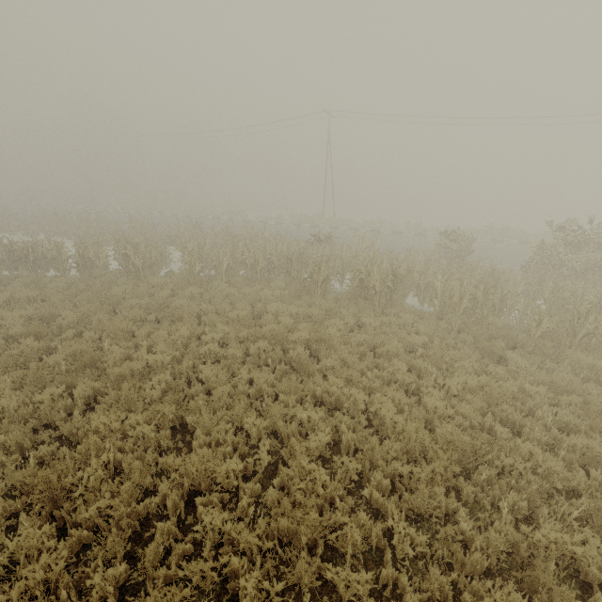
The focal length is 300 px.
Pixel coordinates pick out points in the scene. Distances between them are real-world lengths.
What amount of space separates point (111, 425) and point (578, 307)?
1391 cm

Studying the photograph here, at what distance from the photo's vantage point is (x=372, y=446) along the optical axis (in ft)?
16.9

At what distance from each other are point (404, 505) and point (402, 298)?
366 inches

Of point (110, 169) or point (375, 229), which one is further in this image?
point (110, 169)

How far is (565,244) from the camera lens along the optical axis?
13398 mm

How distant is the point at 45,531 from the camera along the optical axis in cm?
382

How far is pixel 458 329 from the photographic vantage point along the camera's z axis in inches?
422

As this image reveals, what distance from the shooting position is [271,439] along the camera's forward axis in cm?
581

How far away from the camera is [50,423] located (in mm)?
6000

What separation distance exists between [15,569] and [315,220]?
31695mm

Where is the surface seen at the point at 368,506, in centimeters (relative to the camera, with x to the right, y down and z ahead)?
(104, 317, 464)

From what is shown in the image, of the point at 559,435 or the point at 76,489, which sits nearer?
the point at 76,489

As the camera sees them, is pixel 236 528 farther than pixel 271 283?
No

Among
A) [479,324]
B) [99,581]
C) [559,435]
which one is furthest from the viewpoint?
[479,324]

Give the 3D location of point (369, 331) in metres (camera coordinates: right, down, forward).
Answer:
(2.12, 0.95, 9.36)

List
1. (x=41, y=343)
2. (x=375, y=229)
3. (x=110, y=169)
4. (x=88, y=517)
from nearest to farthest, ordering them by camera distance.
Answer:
1. (x=88, y=517)
2. (x=41, y=343)
3. (x=375, y=229)
4. (x=110, y=169)

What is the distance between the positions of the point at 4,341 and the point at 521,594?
463 inches

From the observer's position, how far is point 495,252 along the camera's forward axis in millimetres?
22859

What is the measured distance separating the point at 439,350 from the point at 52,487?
8.64 m

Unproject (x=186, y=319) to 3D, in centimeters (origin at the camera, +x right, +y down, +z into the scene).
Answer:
(-368, 59, 970)
